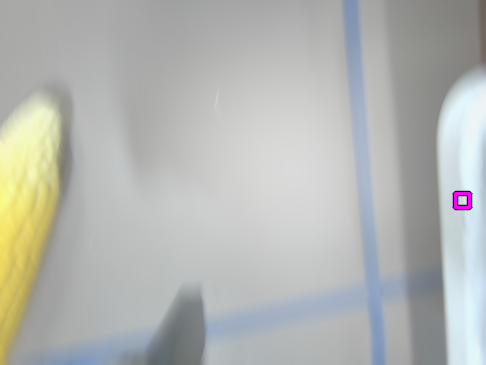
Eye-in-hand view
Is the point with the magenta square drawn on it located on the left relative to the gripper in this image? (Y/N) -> N
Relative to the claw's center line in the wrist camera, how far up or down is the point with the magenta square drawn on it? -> 44 millimeters up
